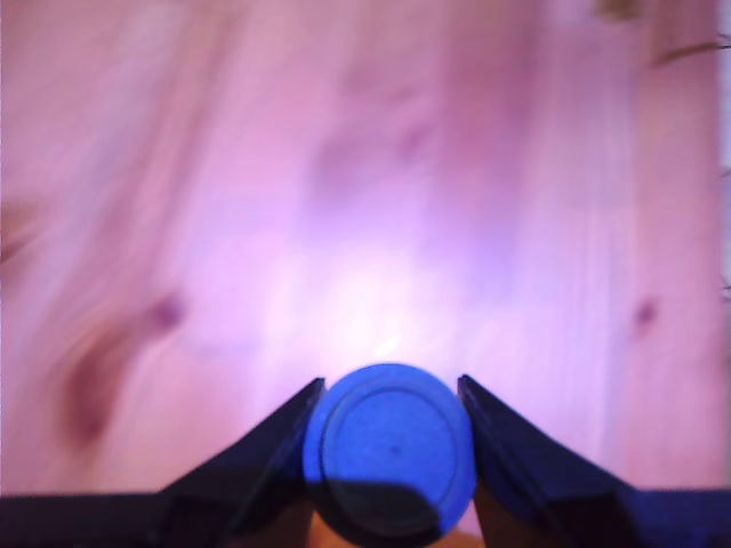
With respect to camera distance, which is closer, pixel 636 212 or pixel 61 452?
pixel 61 452

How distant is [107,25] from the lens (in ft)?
0.78

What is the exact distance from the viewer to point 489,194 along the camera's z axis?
22.2 cm

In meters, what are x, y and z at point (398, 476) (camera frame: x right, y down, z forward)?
(0.006, 0.036, 0.092)

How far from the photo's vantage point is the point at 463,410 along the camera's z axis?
0.341 feet

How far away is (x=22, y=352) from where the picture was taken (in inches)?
7.70

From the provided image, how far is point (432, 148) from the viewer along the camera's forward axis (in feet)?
0.74

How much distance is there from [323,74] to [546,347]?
152 mm

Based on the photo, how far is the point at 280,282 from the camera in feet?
0.68

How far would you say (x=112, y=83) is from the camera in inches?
9.01

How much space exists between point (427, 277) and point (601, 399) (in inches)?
3.17

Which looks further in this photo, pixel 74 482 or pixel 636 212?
pixel 636 212

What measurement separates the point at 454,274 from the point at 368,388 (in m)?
0.12

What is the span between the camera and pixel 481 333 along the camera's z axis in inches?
8.07

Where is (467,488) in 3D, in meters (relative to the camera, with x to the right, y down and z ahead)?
(0.020, 0.041, 0.099)

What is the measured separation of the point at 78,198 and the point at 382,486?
0.18 meters

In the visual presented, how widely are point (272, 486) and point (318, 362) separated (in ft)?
0.36

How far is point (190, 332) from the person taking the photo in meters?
0.20

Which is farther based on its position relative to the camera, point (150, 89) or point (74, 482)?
point (150, 89)

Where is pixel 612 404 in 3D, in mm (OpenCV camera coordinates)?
(95, 50, 200)

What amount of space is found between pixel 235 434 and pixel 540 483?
135mm
